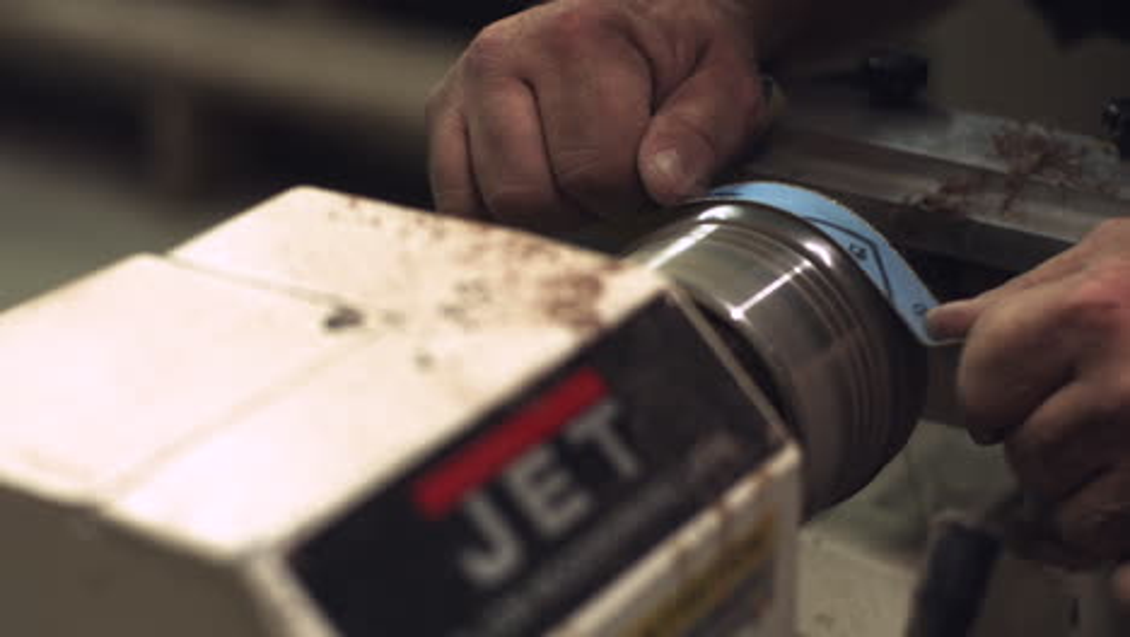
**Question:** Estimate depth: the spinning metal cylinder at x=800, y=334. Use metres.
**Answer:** 0.722

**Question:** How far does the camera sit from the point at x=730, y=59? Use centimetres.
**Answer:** 91.4

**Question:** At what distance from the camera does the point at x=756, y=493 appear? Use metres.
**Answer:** 0.606

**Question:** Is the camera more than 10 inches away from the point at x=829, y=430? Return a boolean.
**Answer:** True

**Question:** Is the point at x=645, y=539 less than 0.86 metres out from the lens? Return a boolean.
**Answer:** True

